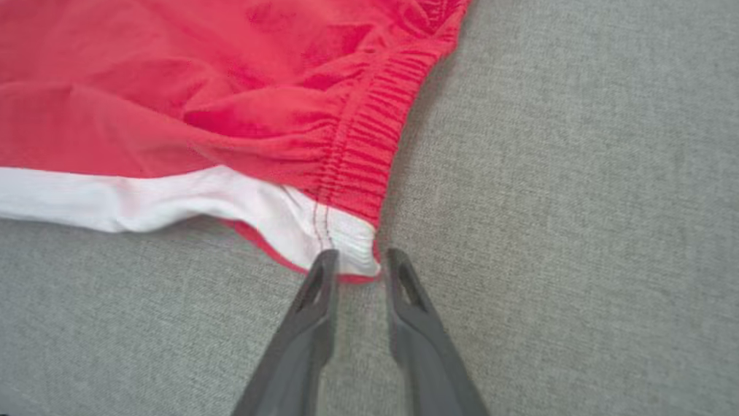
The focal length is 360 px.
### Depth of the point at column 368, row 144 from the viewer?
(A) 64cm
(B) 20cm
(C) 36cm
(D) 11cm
(D)

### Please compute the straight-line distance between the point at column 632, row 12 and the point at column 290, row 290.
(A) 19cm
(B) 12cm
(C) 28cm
(A)

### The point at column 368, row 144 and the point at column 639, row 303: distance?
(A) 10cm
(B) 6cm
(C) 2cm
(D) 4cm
(A)

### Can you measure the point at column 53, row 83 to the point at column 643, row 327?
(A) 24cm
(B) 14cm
(A)

